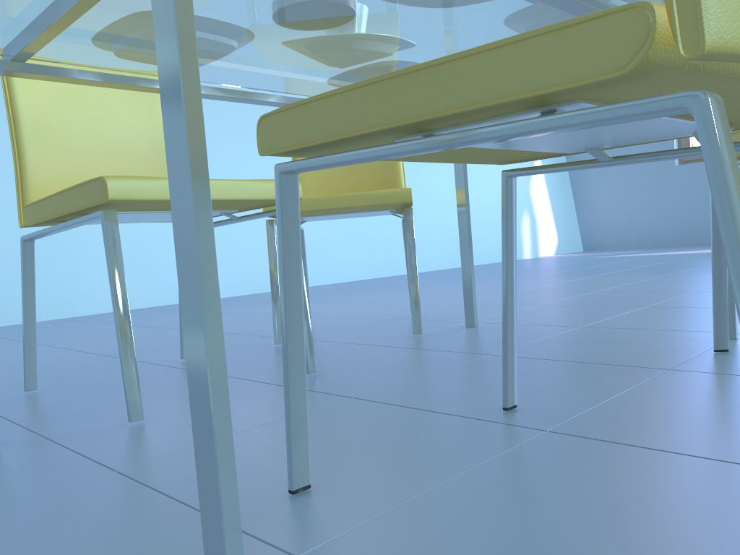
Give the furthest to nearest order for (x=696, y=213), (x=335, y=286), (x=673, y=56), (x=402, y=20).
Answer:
1. (x=696, y=213)
2. (x=335, y=286)
3. (x=402, y=20)
4. (x=673, y=56)

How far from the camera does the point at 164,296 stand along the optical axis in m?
3.48

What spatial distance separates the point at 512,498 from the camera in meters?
0.59

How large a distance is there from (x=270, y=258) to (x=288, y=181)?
42.0 inches

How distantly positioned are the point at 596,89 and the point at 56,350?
1.90 meters

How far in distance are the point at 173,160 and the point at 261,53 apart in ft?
2.27

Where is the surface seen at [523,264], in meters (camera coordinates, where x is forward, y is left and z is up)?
(4.70, -1.13, 0.09)

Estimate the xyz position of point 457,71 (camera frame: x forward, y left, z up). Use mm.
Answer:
(446, -61, 143)

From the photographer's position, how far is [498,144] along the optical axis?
24.4 inches

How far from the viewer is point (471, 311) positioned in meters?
1.71

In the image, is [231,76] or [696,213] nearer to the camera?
[231,76]

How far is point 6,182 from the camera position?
2983mm

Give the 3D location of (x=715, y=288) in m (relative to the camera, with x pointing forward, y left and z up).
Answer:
(1.14, -0.61, -0.02)

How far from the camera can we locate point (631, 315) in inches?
67.1

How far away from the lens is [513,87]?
16.4 inches

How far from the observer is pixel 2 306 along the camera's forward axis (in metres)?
2.96

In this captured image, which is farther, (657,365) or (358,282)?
(358,282)

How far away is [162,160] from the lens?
4.73 ft

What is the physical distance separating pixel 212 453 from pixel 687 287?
7.20 ft

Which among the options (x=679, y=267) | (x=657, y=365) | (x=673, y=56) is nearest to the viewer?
(x=673, y=56)

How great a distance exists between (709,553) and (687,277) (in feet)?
7.98

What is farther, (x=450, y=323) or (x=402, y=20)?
(x=450, y=323)

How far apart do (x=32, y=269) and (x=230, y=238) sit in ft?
8.22
